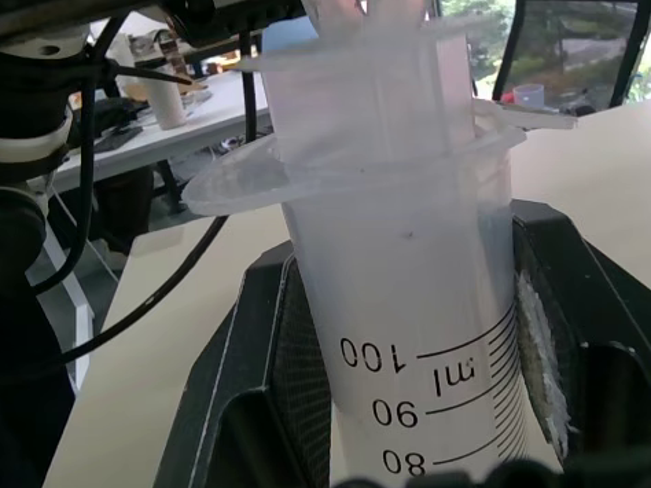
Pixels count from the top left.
true distance the spot at <58, 51> to the spot at <264, 334> - 20.9 centimeters.
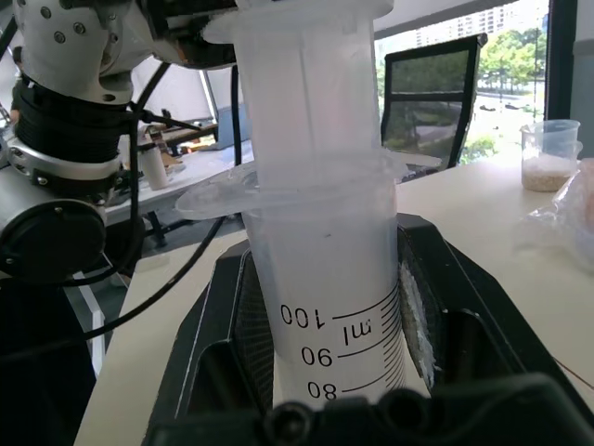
true distance the spot at <256, 393> to the spot at <572, 277> - 36.3 centimeters.
